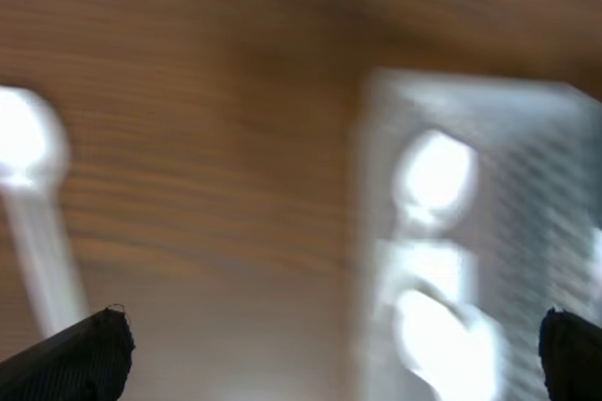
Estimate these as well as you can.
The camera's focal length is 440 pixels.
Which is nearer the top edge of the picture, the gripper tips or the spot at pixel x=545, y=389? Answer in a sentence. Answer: The gripper tips are nearer the top of the picture than the spot at pixel x=545, y=389.
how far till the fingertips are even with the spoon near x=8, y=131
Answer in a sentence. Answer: The approach-axis offset between the TCP and the spoon near x=8, y=131 is 7.4 in.
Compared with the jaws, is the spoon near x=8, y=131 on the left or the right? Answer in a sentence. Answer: Relative to my fingers, the spoon near x=8, y=131 is on my left.
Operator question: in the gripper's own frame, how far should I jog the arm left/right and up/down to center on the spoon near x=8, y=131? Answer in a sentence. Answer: The in-plane displacement from the gripper axis to the spoon near x=8, y=131 amounts to 8.0 in left and 0.8 in down.
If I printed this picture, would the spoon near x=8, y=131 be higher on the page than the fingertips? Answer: Yes.
